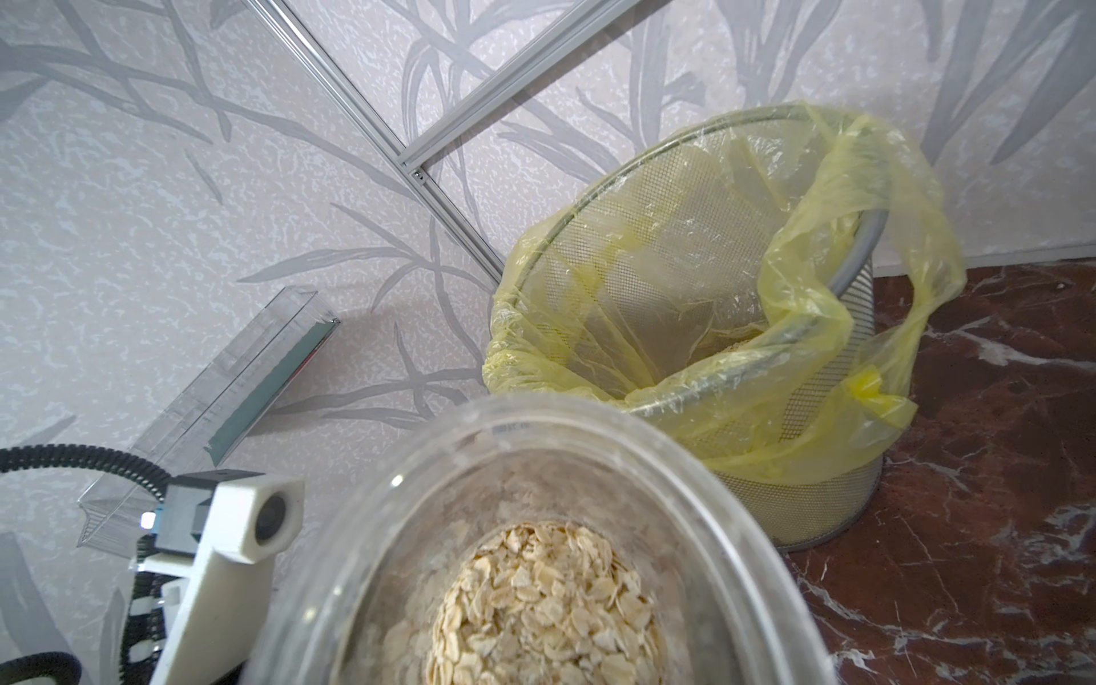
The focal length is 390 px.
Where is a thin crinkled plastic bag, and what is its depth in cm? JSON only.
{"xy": [668, 303], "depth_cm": 43.9}
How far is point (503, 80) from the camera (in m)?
0.488
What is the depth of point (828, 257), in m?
0.170
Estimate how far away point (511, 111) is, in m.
0.558
